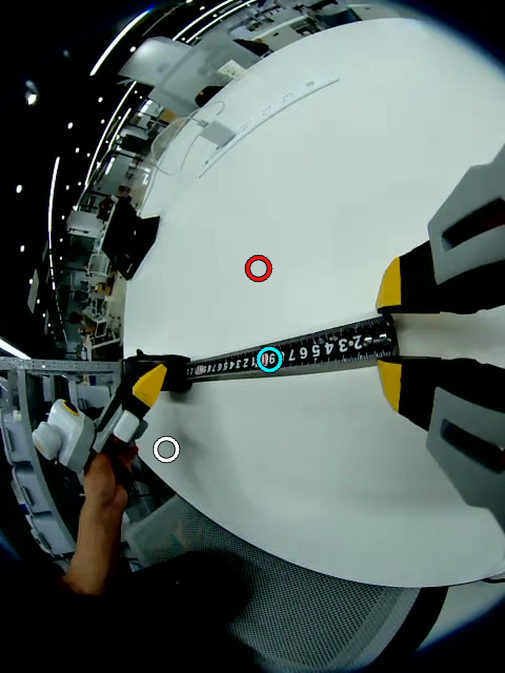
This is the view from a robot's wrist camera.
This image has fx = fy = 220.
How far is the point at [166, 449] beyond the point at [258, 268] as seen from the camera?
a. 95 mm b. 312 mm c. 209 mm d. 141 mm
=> d. 141 mm
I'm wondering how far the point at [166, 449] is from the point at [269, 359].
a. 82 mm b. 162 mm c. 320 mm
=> c. 320 mm
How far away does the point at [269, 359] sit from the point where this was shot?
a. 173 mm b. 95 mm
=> a. 173 mm
